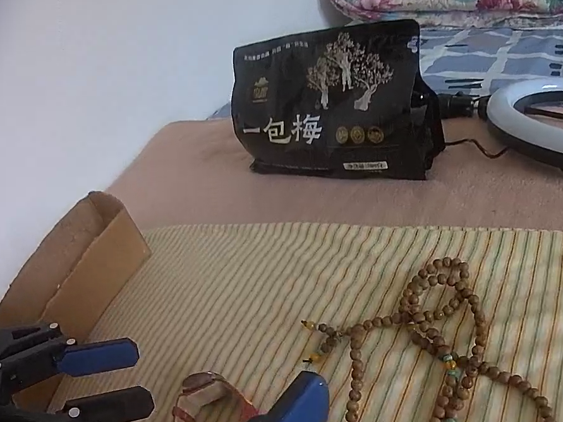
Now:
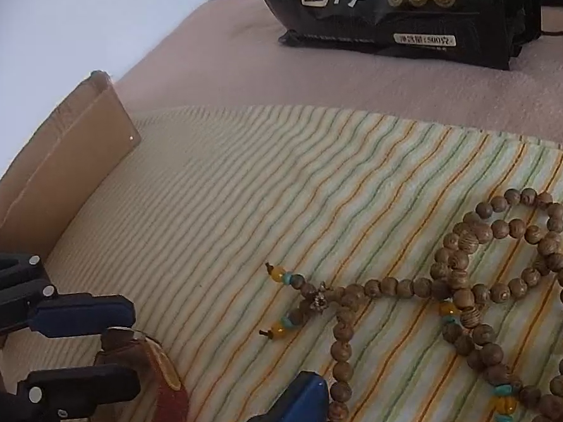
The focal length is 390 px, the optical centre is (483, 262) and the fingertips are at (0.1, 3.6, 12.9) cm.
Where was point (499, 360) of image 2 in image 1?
[443, 343]
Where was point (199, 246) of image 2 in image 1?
[242, 319]
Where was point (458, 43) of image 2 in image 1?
[389, 166]
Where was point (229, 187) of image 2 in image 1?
[253, 281]
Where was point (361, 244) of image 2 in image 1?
[356, 303]
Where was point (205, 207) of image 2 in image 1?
[238, 294]
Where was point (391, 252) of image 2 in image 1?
[374, 304]
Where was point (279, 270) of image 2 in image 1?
[310, 322]
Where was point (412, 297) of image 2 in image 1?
[391, 325]
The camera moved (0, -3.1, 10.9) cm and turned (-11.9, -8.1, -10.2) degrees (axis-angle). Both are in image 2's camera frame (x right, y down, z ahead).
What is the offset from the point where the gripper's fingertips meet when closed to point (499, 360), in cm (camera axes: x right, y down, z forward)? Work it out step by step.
Match in image 1: (443, 343)
Lens distortion: small
Without the rotation = (443, 343) rotated by (11.9, 8.1, 10.2) degrees = (492, 258)
Disparity in y = 258 - 360 = -102 px
Pixels from centre = 258 - 262 = -4 px
Depth = (focal length * move down - pixels from centre * move ahead) / disparity = (390 * (-3.1) - (-4) * 10.9) / (-102) = (-1209 - (-43.6)) / (-102) = -1165.4 / (-102) = 11.4 cm
Right of the camera = (x - centre x) * depth / focal length = (499 - 483) * 11.4 / 390 = 0.5 cm
Down from the camera = (y - centre y) * depth / focal length = (360 - 262) * 11.4 / 390 = 2.9 cm
From the fingertips = (right, down, depth) - fingertips = (0.5, 2.9, 11.4) - (0.1, 3.6, 12.9) = (0.4, -0.7, -1.5) cm
Would closing now pinch that exact spot? maybe
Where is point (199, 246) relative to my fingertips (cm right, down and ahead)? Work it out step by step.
Match in image 1: (242, 319)
Lens distortion: large, but it mostly cancels out here
Without the rotation = (242, 319) rotated by (11.9, 8.1, 10.2) degrees = (313, 201)
Disparity in x = 313 - 199 = 114 px
Pixels from centre = 313 - 483 = -170 px
Depth = (focal length * move right - pixels from centre * move ahead) / disparity = (390 * 0 - (-170) * 10.9) / 114 = (0 - (-1853)) / 114 = 1853 / 114 = 16.3 cm
Right of the camera ~ -14.8 cm
Down from the camera ~ -0.8 cm
From the fingertips = (right, down, depth) - fingertips = (-14.8, -0.8, 16.3) - (0.1, 3.6, 12.9) = (-14.9, -4.4, 3.4) cm
Would closing now pinch that exact spot? no
